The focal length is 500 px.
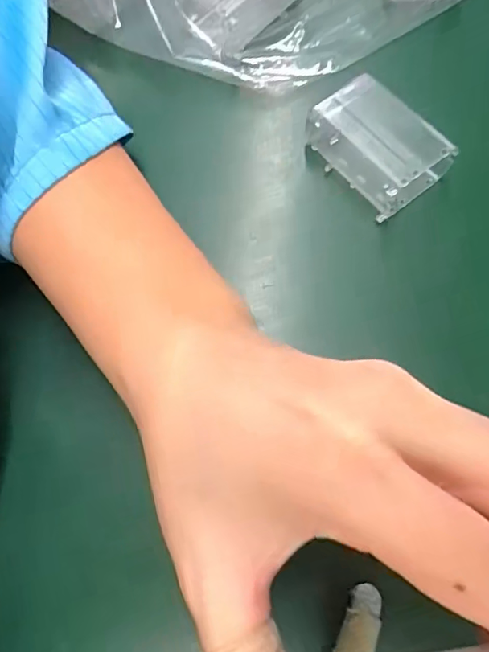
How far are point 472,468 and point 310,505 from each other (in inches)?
1.41

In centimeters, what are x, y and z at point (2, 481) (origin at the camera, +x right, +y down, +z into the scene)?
(-9.5, 6.1, 20.0)

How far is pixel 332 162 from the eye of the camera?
0.233m

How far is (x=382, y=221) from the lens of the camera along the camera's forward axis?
0.735 ft

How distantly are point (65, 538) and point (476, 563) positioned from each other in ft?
0.513

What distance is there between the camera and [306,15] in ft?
0.866

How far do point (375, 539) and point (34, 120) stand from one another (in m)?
0.166

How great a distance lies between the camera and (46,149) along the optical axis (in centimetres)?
17.3

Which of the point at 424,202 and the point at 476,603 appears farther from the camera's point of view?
the point at 424,202

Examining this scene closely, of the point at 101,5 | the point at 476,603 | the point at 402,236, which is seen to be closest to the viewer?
the point at 476,603

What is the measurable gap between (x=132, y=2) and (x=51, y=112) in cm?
13.7

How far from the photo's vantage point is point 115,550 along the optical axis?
0.646 feet

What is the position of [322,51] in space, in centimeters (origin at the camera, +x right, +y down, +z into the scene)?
(3.9, -13.8, 25.4)

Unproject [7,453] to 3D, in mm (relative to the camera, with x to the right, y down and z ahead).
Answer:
(-95, 51, 203)

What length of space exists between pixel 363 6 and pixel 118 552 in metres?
0.291

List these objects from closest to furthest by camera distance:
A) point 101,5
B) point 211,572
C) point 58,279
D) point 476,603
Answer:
1. point 476,603
2. point 211,572
3. point 58,279
4. point 101,5

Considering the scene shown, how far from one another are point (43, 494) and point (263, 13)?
0.807 feet

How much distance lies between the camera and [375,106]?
0.737 ft

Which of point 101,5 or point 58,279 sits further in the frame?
point 101,5

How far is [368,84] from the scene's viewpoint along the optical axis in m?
0.227

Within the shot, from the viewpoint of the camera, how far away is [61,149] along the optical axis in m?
0.175

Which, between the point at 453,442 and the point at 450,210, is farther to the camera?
the point at 450,210

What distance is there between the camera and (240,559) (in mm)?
118
